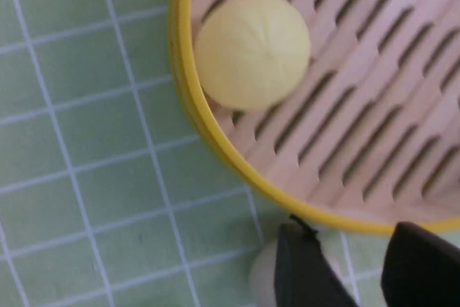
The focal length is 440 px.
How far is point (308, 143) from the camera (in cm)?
23.9
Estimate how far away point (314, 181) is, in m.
0.24
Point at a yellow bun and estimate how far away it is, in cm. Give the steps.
Pixel: (252, 41)
Edges: (195, 58), (309, 44)
Size in pixels = sqrt((309 - 195)^2 + (58 - 44)^2) = 115 px
True size ≈ 5.3 cm
Distance = focal length * true size / size in pixels = 440 * 5.3 / 115 = 20.3 cm
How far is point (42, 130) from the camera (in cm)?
24.6
